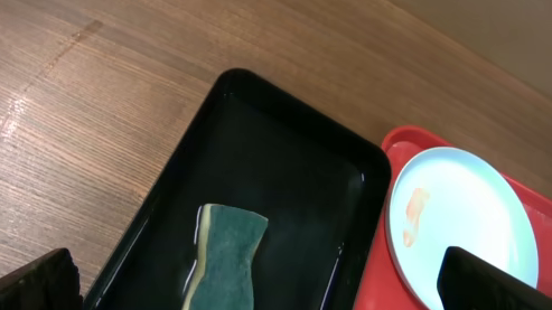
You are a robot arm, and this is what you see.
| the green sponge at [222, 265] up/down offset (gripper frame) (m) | 0.140 down |
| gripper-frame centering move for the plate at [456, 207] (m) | 0.218 right, 0.170 down |
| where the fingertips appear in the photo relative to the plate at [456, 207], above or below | below |
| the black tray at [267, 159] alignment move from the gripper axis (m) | 0.008 right, 0.099 down |
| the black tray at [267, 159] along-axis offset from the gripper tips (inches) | 9.3 |
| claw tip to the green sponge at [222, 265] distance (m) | 0.200 |
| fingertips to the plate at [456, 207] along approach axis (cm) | 25.5 |
